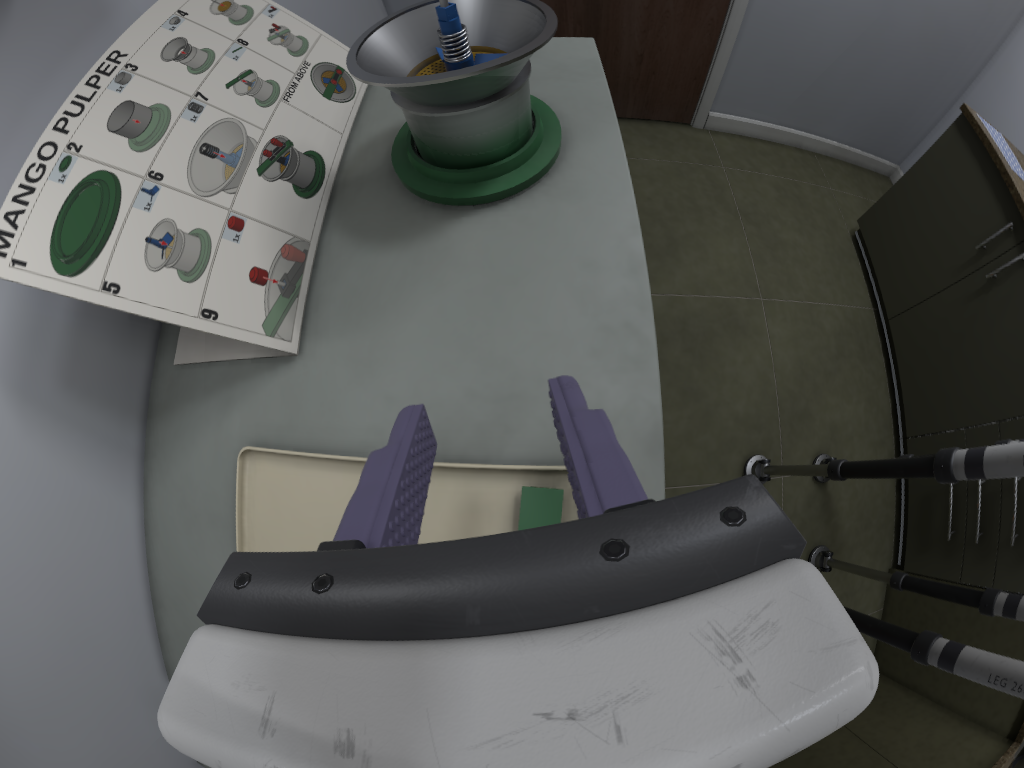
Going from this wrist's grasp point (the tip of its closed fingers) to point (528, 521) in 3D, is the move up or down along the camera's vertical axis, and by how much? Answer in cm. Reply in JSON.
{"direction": "down", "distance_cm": 8.0}

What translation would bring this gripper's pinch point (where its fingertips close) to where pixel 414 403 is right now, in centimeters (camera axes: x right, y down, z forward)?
(-6.6, 0.4, 14.0)

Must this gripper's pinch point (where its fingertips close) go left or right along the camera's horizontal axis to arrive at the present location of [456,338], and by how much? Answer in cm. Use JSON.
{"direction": "left", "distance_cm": 3.4}

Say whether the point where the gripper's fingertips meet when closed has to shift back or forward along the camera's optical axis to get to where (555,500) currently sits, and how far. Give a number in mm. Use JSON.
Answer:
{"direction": "forward", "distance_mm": 99}

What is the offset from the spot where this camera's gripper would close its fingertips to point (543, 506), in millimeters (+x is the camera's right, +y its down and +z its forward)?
(29, 70, 99)

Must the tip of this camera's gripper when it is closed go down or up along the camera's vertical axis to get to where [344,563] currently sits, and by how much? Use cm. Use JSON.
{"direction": "down", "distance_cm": 2.1}

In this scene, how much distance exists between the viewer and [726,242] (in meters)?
1.20

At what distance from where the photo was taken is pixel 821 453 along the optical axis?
101.9 centimetres

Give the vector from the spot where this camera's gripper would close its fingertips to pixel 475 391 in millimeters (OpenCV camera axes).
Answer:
(-19, -6, 138)

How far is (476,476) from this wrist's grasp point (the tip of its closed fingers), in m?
0.13

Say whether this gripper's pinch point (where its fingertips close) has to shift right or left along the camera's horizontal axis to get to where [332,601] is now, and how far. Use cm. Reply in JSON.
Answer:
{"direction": "left", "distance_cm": 2.2}

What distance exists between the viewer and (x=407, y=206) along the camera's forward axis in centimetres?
33.2

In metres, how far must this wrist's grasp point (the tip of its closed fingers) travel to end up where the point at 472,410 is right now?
0.14

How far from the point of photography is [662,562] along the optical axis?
0.168 feet

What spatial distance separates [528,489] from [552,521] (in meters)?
0.03

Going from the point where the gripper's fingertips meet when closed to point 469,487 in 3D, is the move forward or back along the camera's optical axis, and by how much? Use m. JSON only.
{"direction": "forward", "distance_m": 0.120}

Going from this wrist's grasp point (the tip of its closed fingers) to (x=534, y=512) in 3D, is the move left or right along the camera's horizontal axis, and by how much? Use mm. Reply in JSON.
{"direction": "right", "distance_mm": 23}

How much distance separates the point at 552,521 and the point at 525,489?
28 millimetres

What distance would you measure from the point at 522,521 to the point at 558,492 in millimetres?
31

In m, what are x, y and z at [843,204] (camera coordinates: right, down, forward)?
(1.505, -0.815, 1.196)
